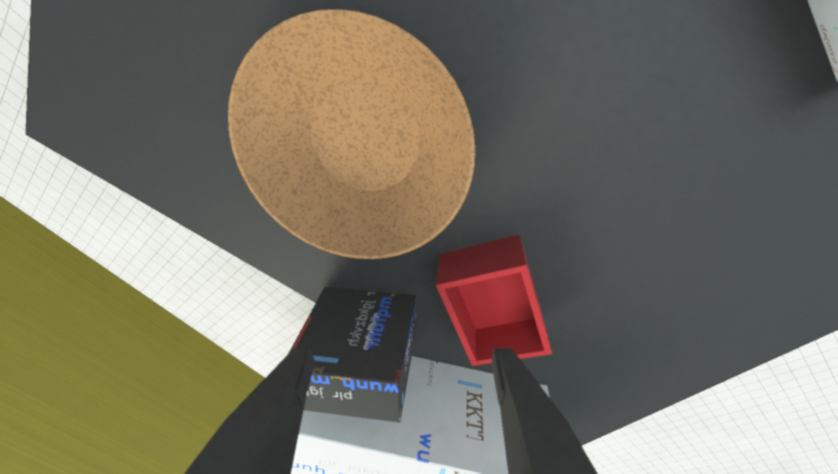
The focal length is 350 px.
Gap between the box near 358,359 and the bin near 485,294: 27 mm
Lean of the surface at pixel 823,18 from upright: 10 deg
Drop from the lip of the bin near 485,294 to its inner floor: 28 mm
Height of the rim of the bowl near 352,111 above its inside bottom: 28 mm
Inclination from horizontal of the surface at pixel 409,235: 49 deg
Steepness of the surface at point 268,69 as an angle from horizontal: 47 deg
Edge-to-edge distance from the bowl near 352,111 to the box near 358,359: 50 mm
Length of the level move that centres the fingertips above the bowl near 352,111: 62 mm
